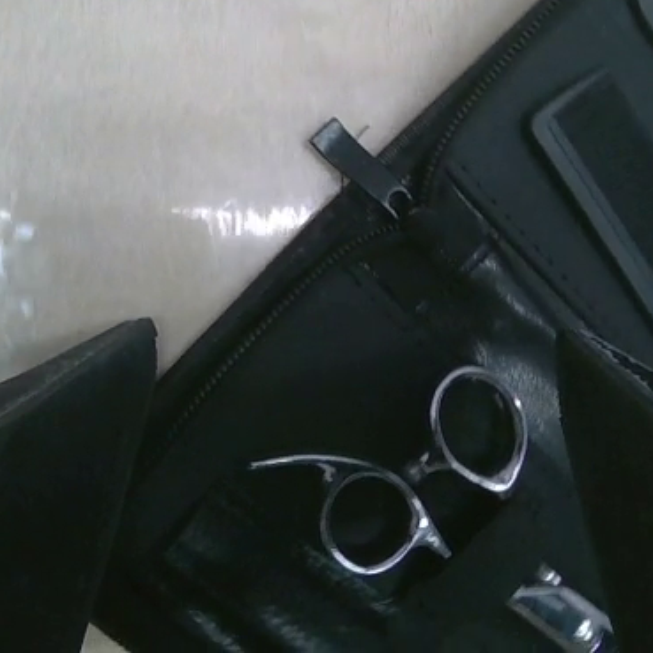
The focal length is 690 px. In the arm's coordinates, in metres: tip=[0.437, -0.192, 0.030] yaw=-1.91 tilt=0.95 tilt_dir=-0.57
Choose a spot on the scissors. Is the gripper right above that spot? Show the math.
Scissors: at (356, 483)
Where the gripper would land: (341, 343)
Gap right in the image ≈ 0.004 m
Gap up in the image ≈ -0.032 m
Image right, in the arm's axes = (cos(yaw), sin(yaw)) = (cos(-1.91), sin(-1.91)) = (-0.333, -0.943)
Image up, in the arm's axes = (-sin(yaw), cos(yaw)) = (0.943, -0.333)
Move = gap right × image right + gap up × image up = 0.004 × (-0.333, -0.943) + (-0.032) × (0.943, -0.333) = (-0.032, 0.007) m
Target = tip + move = (0.437, -0.192) + (-0.032, 0.007) = (0.405, -0.185) m
Distance to move = √((-0.032)² + 0.007²) = 0.033 m
Lined up (within 0.02 m)? 0.033 ≥ 0.02, so no
